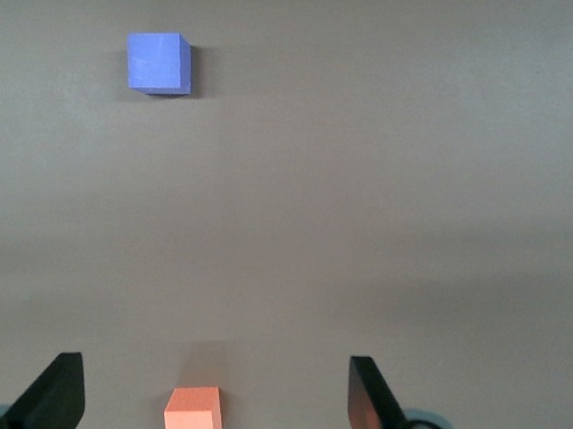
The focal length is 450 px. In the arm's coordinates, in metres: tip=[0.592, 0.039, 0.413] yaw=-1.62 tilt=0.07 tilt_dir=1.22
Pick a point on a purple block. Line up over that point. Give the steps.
Purple block: at (158, 62)
Going straight down, the gripper lands at: (261, 217)
Offset right in the image ≈ -0.108 m
Offset up in the image ≈ 0.183 m
Image right, in the arm's axes = (cos(yaw), sin(yaw)) = (cos(-1.62), sin(-1.62)) = (-0.049, -0.999)
Image up, in the arm's axes = (-sin(yaw), cos(yaw)) = (0.999, -0.049)
Move = offset right * image right + offset up * image up = -0.108 * (-0.049, -0.999) + 0.183 * (0.999, -0.049) = (0.188, 0.099) m
Target = tip + move = (0.592, 0.039) + (0.188, 0.099) = (0.780, 0.138) m
Distance to move = sqrt(0.188^2 + 0.099^2) = 0.212 m
Lined up before the move (within 0.02 m)? 0.212 >= 0.02, so no
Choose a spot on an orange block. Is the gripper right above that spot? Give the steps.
Orange block: at (192, 422)
Going straight down, the gripper lands at: (261, 217)
Offset right in the image ≈ -0.086 m
Offset up in the image ≈ -0.249 m
Image right, in the arm's axes = (cos(yaw), sin(yaw)) = (cos(-1.62), sin(-1.62)) = (-0.049, -0.999)
Image up, in the arm's axes = (-sin(yaw), cos(yaw)) = (0.999, -0.049)
Move = offset right * image right + offset up * image up = -0.086 * (-0.049, -0.999) + (-0.249) * (0.999, -0.049) = (-0.245, 0.098) m
Target = tip + move = (0.592, 0.039) + (-0.245, 0.098) = (0.347, 0.137) m
Distance to move = sqrt((-0.245)^2 + 0.098^2) = 0.264 m
Lined up (within 0.02 m)? 0.264 >= 0.02, so no
